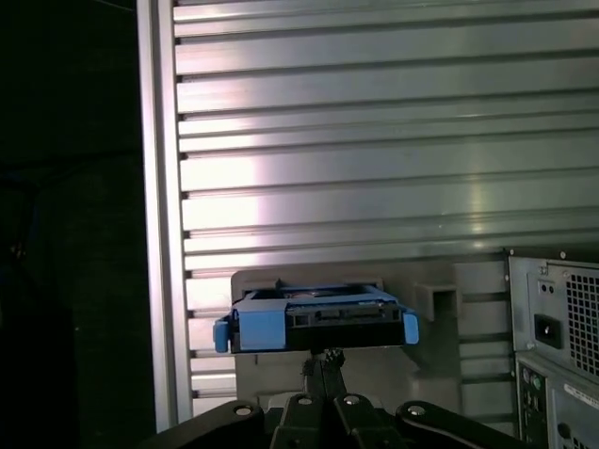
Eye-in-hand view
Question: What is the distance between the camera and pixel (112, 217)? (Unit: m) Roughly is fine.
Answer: about 1.19 m

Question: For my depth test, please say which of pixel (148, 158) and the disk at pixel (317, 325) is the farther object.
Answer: pixel (148, 158)

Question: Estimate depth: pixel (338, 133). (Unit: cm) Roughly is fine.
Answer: about 37 cm

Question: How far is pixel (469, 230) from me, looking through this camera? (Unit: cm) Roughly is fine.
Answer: about 37 cm

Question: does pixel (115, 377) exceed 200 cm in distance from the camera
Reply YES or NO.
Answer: NO

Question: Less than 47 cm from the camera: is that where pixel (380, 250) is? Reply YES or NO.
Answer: YES

